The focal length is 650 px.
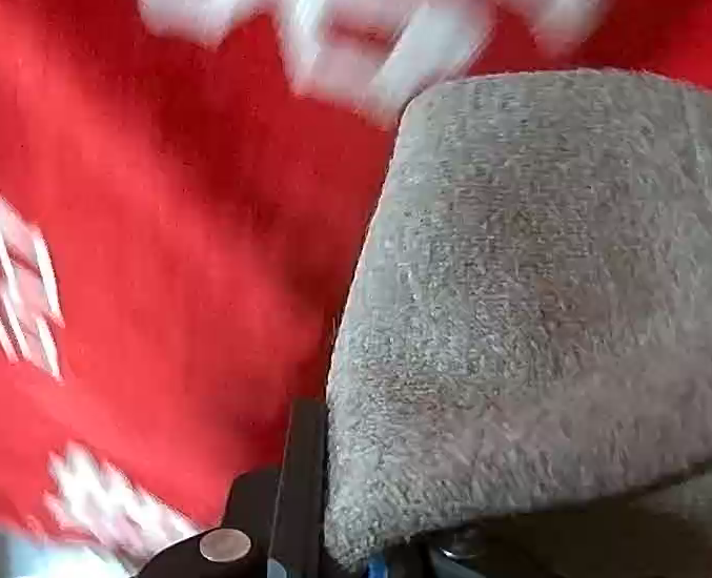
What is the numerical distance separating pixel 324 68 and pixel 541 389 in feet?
0.531

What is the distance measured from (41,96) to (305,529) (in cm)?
24.1

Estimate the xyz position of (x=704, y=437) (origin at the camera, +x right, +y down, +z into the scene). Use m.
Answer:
(0.054, 0.024, 0.089)

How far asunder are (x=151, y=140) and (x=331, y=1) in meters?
0.104

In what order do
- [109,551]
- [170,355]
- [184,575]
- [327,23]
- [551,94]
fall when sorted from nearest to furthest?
1. [184,575]
2. [551,94]
3. [327,23]
4. [170,355]
5. [109,551]

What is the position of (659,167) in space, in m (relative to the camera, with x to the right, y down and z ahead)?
(0.058, -0.022, 0.113)

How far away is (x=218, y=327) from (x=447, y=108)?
25.9cm

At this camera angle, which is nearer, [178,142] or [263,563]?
[263,563]

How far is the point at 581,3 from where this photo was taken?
0.197 metres

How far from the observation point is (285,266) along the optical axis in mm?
314

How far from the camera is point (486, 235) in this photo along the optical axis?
0.120m

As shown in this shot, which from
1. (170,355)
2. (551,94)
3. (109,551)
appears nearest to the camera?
(551,94)

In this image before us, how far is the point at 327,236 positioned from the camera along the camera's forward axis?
0.292 metres

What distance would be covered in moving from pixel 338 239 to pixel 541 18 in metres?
0.135

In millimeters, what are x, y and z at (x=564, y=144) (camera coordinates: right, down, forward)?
(42, -28, 122)

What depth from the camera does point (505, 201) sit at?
0.400ft

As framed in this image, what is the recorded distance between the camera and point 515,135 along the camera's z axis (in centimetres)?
12.7

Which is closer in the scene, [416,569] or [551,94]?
[416,569]

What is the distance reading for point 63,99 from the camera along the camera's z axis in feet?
0.825

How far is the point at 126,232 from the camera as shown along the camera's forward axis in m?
0.317

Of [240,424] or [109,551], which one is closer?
[240,424]

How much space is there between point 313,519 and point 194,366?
0.336 meters

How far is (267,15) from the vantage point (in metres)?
0.211
